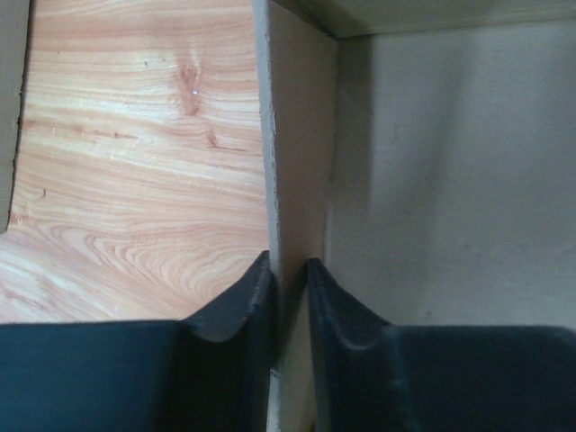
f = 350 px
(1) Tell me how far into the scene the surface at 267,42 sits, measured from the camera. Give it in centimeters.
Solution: 9.8
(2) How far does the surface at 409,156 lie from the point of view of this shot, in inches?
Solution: 5.6
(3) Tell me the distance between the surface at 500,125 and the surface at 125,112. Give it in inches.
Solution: 7.9
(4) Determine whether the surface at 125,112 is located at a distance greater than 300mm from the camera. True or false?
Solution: false
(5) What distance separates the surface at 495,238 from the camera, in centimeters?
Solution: 13.6
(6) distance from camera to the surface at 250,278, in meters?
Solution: 0.114
